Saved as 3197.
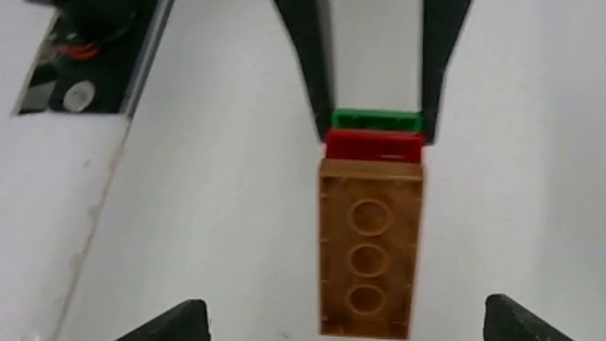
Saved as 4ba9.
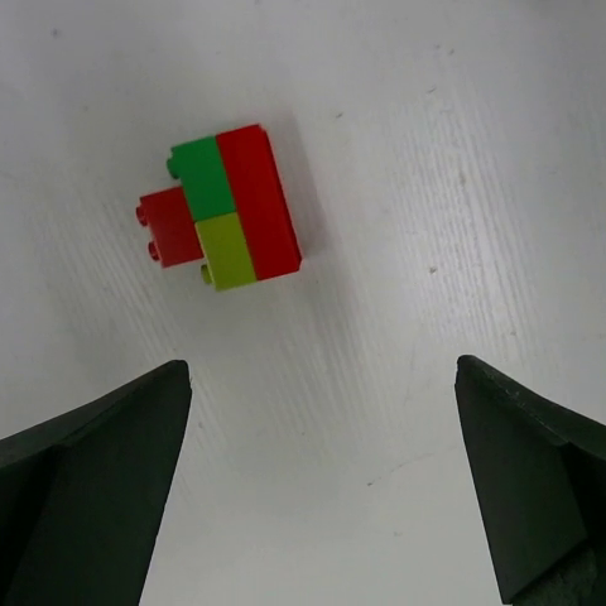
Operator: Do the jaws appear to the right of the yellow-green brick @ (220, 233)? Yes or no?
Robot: yes
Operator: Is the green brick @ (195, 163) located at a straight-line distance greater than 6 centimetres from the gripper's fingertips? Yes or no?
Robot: yes
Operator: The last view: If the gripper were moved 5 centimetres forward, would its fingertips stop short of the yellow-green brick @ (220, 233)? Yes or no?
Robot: yes
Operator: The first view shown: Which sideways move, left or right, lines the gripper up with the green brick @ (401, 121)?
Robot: right
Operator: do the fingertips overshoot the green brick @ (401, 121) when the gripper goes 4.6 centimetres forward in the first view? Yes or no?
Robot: no
